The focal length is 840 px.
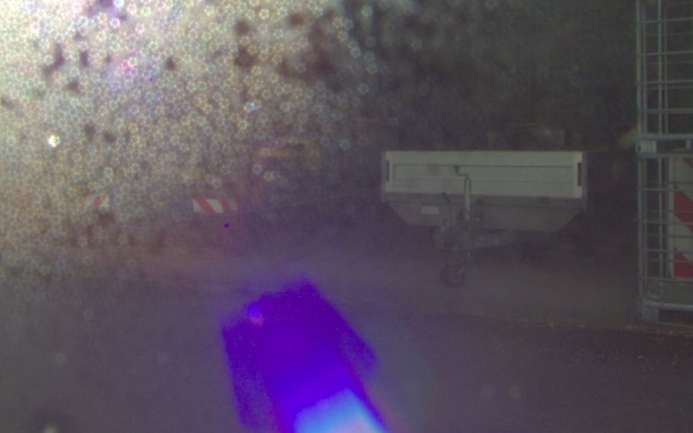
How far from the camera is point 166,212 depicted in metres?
9.06

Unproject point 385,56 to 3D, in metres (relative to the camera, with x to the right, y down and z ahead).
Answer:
(0.98, -3.96, 21.98)

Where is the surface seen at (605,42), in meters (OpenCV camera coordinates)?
(5.69, -3.80, 20.18)

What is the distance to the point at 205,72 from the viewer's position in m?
12.5

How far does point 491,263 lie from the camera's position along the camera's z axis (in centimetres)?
929

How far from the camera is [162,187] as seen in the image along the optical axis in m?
9.58

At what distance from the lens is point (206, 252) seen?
9084 mm

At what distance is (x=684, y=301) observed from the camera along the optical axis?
6.91 meters

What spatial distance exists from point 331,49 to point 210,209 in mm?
14369

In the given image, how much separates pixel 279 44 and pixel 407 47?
3.60m

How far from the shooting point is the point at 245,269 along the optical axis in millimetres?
8455

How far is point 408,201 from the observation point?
8.71 metres

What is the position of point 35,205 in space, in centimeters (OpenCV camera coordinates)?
(-384, -9, 999)

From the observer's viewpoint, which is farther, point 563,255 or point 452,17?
point 452,17

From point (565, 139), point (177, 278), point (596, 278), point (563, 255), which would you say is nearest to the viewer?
point (177, 278)

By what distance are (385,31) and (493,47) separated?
2.70m

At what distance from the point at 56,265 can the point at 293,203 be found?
10.0 ft

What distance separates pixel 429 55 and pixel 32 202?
13026 mm

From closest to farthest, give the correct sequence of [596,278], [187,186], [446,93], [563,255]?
[596,278] → [187,186] → [563,255] → [446,93]

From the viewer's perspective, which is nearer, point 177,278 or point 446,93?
point 177,278

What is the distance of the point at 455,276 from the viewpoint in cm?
772

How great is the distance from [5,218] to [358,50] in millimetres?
13363

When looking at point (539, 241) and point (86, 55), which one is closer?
point (539, 241)
